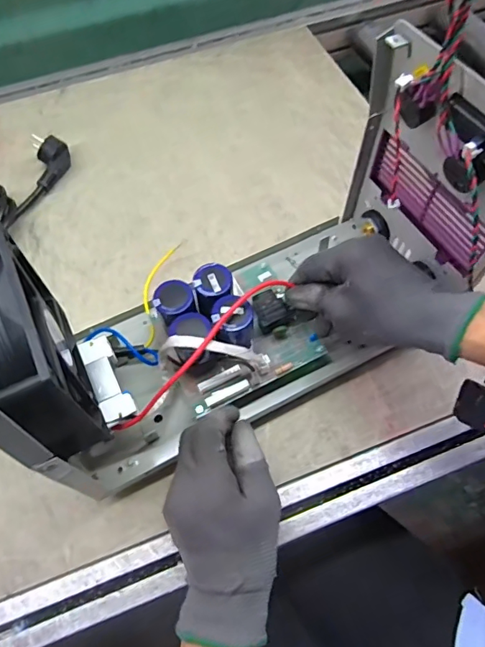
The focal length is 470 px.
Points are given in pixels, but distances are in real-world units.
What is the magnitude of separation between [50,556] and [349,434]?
27.1 cm

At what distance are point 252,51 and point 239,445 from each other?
0.588m

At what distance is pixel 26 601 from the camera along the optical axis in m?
0.375

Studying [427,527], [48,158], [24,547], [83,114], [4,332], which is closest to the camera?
[4,332]

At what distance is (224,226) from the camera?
53.7 cm

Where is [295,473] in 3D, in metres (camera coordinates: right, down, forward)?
(0.046, 0.130, 0.419)

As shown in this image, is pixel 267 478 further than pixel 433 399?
No

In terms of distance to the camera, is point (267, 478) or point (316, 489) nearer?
point (267, 478)

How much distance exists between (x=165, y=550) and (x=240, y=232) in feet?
1.075

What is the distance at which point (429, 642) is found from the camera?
434 mm

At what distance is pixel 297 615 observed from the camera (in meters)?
0.473

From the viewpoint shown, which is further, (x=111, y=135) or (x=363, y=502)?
(x=111, y=135)

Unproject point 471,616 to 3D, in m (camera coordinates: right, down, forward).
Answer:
(0.207, 0.264, 0.450)

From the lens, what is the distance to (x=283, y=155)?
595 mm

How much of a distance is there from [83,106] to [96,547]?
0.556m

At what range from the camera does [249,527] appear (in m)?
0.336

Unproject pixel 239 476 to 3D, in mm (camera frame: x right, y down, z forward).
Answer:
(-3, 114, 360)

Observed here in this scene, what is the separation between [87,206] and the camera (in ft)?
1.798

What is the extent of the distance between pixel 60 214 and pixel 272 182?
0.857 feet

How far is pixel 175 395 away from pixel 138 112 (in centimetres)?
41.6

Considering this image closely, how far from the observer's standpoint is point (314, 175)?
1.891 feet

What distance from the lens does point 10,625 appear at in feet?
1.233

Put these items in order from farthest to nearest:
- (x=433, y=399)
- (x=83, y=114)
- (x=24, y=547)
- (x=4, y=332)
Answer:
(x=83, y=114) → (x=433, y=399) → (x=24, y=547) → (x=4, y=332)
